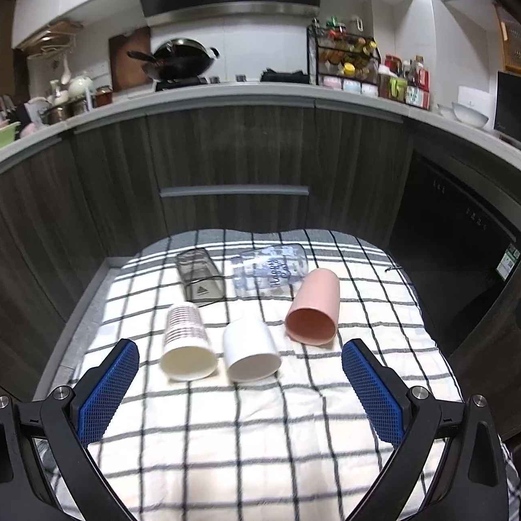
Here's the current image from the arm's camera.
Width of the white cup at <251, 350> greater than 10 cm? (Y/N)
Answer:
N.
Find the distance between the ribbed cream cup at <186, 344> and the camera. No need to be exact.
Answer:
Roughly 27 cm.
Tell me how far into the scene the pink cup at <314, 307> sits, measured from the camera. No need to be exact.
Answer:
It's roughly 30 cm from the lens.
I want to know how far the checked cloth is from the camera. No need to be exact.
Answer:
25 cm from the camera.
